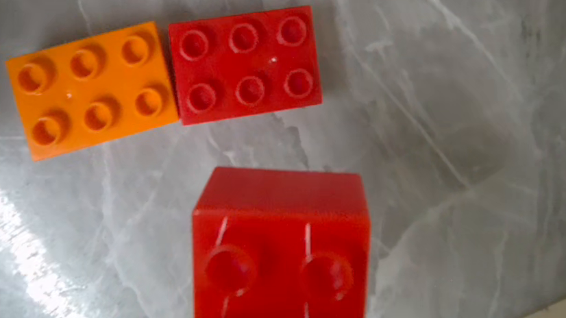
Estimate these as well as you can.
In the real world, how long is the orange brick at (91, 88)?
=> about 48 millimetres
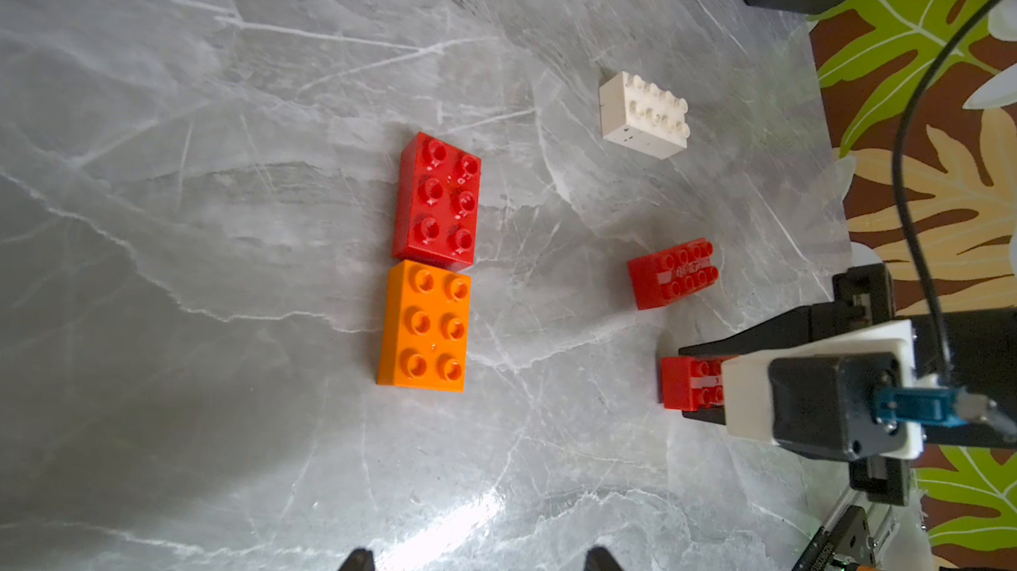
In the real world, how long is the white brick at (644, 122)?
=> about 65 millimetres
